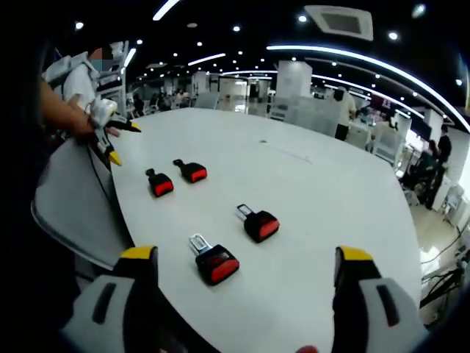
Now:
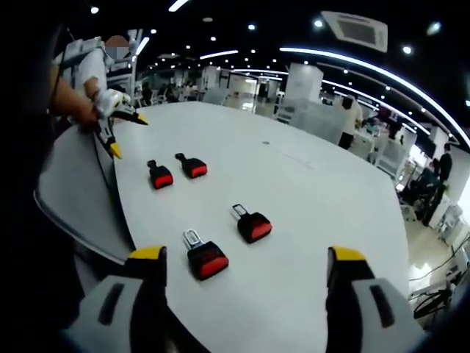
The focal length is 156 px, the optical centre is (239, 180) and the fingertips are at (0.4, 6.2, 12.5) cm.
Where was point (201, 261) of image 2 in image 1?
[210, 266]
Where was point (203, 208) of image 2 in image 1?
[206, 212]
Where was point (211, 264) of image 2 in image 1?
[221, 268]
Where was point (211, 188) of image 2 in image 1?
[213, 191]
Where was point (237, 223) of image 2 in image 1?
[243, 224]
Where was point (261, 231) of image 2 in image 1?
[269, 229]
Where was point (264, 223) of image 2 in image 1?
[270, 221]
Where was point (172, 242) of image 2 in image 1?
[178, 249]
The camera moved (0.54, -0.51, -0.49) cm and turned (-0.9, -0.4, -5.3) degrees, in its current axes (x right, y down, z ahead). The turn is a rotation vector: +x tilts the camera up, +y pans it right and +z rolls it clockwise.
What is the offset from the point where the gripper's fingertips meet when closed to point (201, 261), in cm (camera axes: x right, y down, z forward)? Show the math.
Match in image 1: (210, 266)
Lens distortion: too large to triangulate
Estimated depth ≈ 18.8 cm
Right of the camera ≈ -5.3 cm
Down from the camera ≈ 11.1 cm
From the fingertips = (right, down, depth) − fingertips = (-5.3, 11.1, 18.8) − (0.4, 6.2, 12.5) = (-5.7, 4.9, 6.3) cm
If I closed now, would that point be between the fingertips? no
